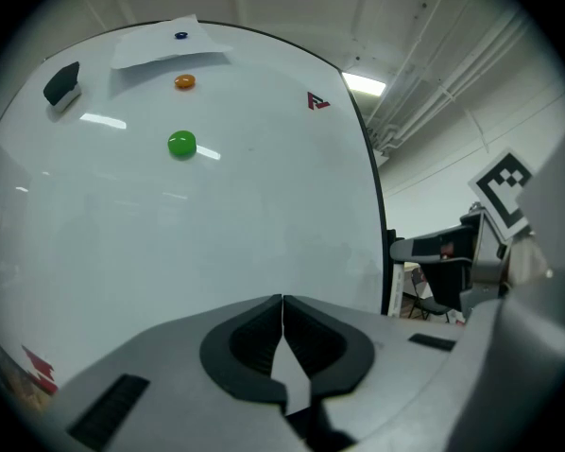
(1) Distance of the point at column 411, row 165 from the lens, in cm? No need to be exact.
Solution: 222
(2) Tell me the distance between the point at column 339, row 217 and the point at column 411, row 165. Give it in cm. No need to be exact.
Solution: 350
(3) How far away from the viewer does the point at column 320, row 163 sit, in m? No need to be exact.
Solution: 0.20
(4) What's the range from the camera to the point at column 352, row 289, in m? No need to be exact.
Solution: 0.20
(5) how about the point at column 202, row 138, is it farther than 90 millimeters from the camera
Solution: Yes
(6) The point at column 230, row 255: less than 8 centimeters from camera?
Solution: No
